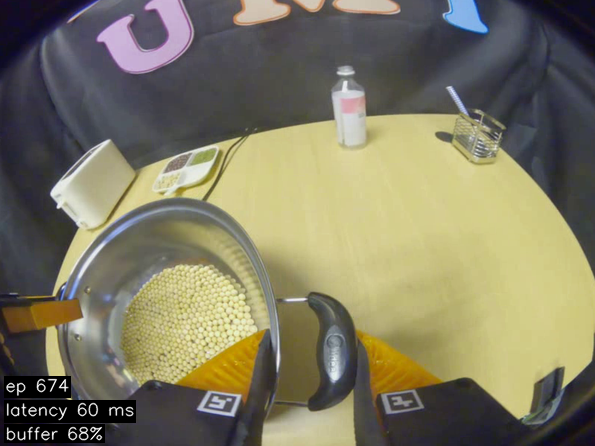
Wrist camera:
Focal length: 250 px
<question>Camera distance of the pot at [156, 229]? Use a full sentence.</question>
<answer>The camera is separated from the pot at [156, 229] by 22.5 cm.</answer>
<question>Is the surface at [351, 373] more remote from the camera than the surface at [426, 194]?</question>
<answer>No.</answer>
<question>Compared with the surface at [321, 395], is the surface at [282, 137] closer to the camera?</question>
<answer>No.</answer>
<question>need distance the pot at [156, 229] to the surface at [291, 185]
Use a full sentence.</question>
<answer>Going straight from the pot at [156, 229] to the surface at [291, 185] covers 26.8 cm.</answer>
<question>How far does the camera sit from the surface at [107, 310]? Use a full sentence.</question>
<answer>The camera is separated from the surface at [107, 310] by 20.5 cm.</answer>
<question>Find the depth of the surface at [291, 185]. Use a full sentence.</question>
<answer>From where the picture was taken, the surface at [291, 185] is about 43.8 cm away.</answer>
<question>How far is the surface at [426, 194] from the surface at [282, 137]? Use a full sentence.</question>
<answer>The segment joining the surface at [426, 194] and the surface at [282, 137] has a length of 38.3 cm.</answer>
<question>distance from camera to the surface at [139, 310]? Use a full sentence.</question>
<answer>Seen from the camera, the surface at [139, 310] lies at a depth of 22.0 cm.</answer>
